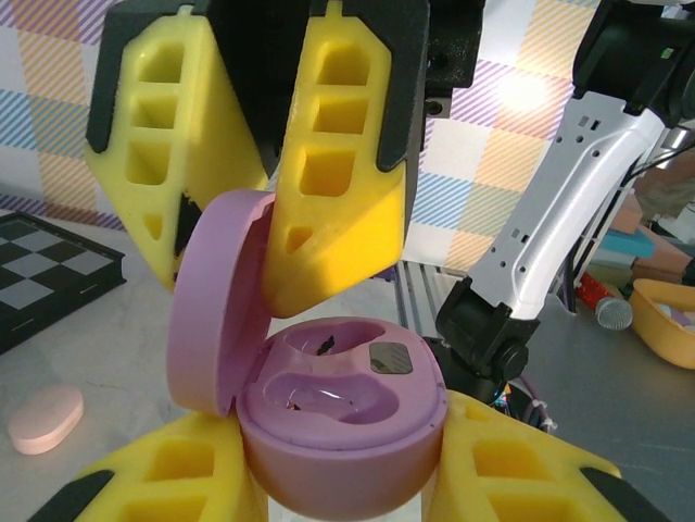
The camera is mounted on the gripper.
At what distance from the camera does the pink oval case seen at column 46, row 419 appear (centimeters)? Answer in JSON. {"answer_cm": 34.6}
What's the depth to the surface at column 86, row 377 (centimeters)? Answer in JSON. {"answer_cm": 41.9}
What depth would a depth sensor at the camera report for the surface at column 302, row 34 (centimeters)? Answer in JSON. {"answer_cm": 12.0}
